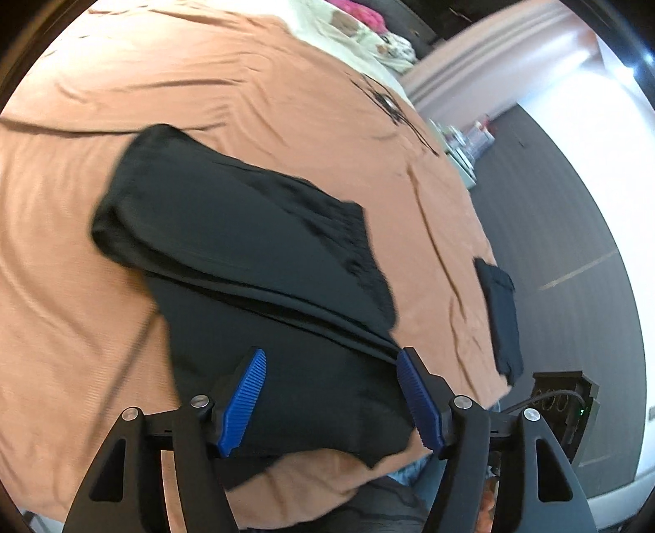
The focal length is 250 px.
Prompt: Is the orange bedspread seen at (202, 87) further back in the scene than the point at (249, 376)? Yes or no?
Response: yes

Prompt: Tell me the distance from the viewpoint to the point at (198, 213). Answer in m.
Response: 0.140

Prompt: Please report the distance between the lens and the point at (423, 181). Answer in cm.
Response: 52.3

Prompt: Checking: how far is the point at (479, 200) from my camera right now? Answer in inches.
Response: 58.2

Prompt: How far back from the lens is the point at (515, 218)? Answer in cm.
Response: 127.6

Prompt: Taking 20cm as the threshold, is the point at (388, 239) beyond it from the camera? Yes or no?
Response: yes

